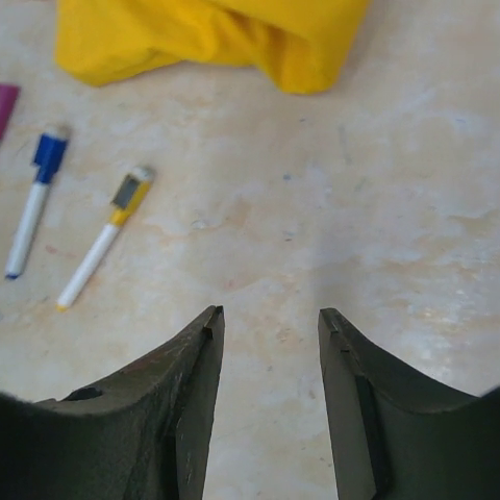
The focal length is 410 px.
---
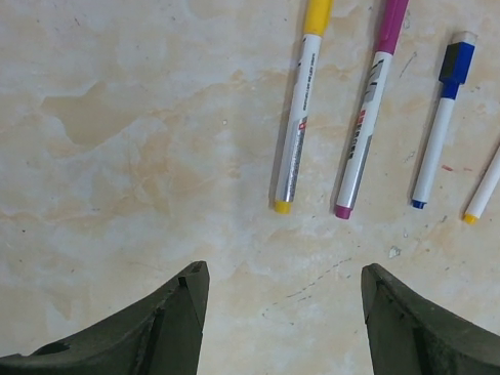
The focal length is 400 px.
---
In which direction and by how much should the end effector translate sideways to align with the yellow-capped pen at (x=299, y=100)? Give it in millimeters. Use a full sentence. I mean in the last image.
Compared with the fingertips, the yellow-capped pen at (x=299, y=100) sits off to the side by 7 millimeters to the right.
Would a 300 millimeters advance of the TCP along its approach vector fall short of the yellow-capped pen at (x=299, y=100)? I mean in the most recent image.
No
